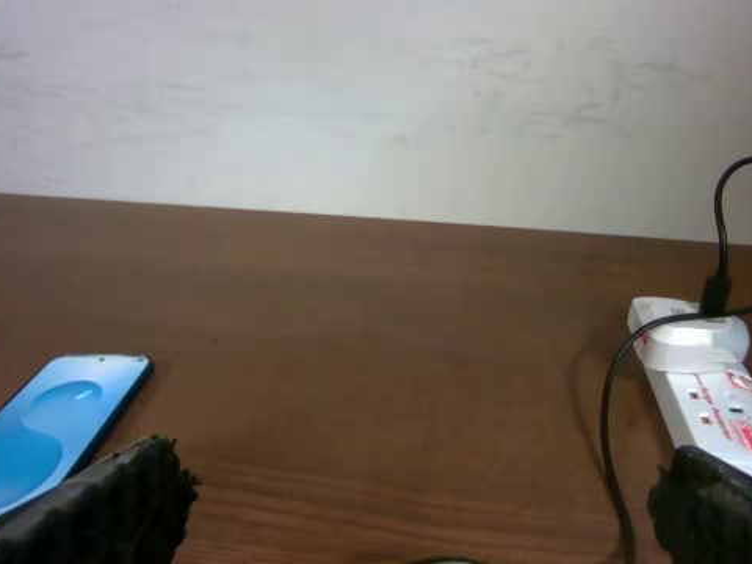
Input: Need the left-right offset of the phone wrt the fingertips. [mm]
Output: Measured left/right from the fingertips, the phone sits 233 millimetres to the left.
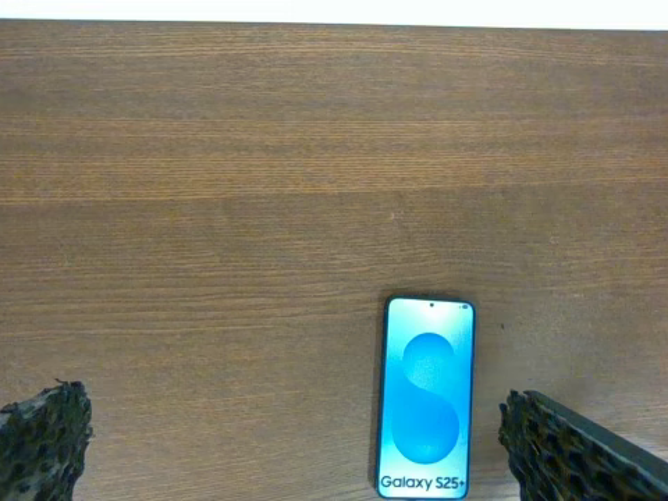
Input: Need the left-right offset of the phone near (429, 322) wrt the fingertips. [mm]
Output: Measured left/right from the fingertips, the phone sits 102 millimetres to the right.
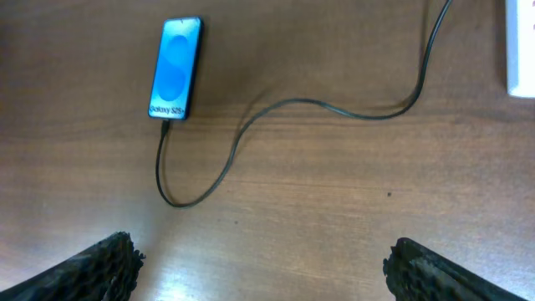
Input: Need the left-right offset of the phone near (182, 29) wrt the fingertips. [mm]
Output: Measured left/right from the fingertips, the phone sits 131 millimetres to the left.
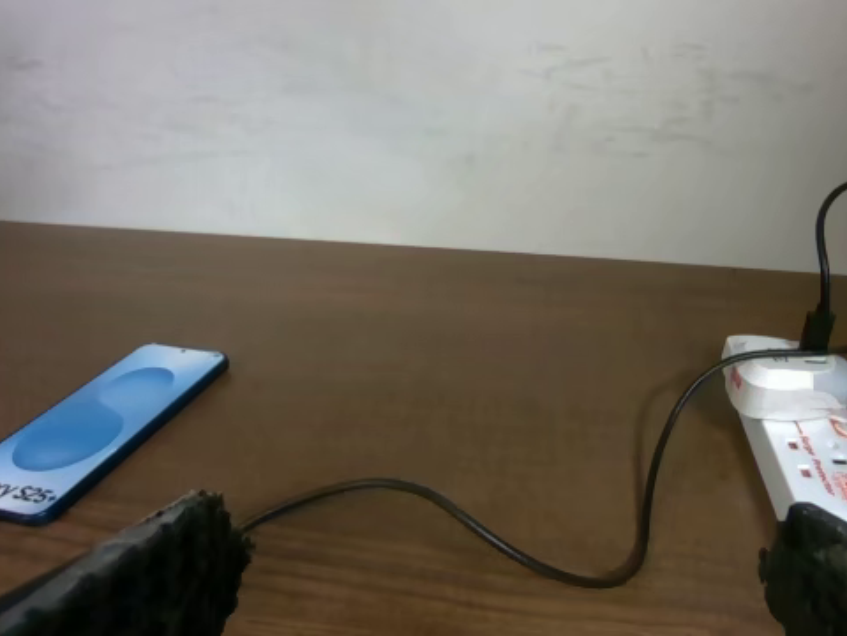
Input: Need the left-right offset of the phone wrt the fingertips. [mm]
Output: Measured left/right from the fingertips, the phone sits 265 millimetres to the left.
